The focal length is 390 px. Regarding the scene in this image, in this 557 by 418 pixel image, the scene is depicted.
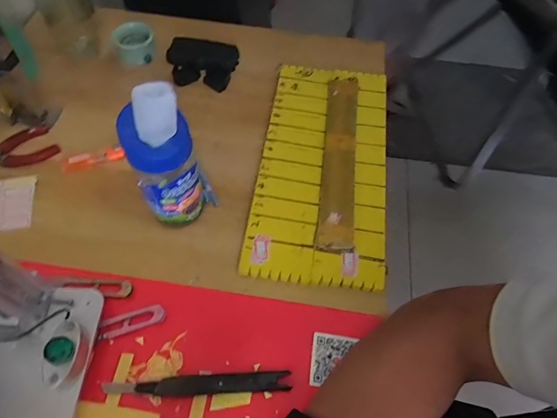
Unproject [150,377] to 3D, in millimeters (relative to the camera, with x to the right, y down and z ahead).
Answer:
(-124, 163, 381)

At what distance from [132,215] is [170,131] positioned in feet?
0.529

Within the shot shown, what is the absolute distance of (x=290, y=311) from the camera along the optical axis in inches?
16.80

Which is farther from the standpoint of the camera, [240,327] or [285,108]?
[285,108]

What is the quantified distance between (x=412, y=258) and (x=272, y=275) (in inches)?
44.21

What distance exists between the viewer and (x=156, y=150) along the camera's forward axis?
0.371 metres

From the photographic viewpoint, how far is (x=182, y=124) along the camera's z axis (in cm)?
37.3

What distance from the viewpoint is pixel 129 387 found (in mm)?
375

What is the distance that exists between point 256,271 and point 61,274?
0.693ft

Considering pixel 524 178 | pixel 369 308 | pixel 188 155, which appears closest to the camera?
pixel 188 155

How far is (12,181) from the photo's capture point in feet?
1.615

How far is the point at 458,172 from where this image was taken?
1.335 meters

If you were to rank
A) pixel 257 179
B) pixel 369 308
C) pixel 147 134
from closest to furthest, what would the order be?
pixel 147 134, pixel 369 308, pixel 257 179

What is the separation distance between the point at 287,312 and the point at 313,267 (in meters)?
0.058

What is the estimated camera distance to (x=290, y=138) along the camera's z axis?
0.541m

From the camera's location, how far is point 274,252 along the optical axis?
1.475 ft

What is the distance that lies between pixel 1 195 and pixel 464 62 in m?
1.623

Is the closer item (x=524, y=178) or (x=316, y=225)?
(x=316, y=225)

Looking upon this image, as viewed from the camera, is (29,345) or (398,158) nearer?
(29,345)

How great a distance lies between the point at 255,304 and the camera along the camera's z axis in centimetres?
42.8

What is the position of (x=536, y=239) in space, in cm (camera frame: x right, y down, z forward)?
(85.3, 10.2, 130.0)

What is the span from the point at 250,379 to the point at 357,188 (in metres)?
0.261

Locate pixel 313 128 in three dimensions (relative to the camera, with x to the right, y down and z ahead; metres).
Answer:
(0.048, -0.112, 0.551)
